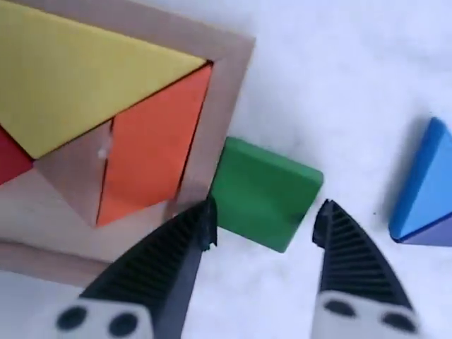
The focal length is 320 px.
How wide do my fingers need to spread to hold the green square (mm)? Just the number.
39
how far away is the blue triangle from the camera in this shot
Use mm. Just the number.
121
